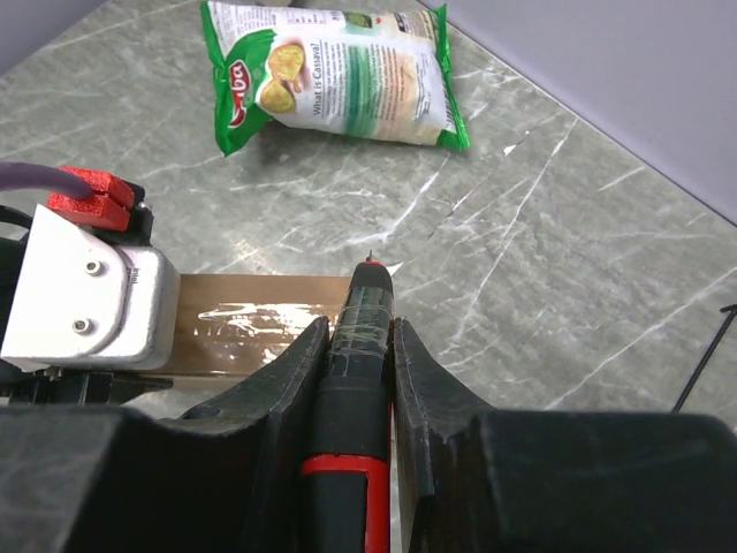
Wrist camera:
The spot at pixel (271, 232): less than 0.8 m from camera?
A) Yes B) No

A)

Which lies at the greater depth: the spot at pixel (96, 228) or the spot at pixel (567, 347)?
A) the spot at pixel (567, 347) B) the spot at pixel (96, 228)

A)

Let me know whether the spot at pixel (227, 349) is farther from the camera than 0.5 m.
A) Yes B) No

B)

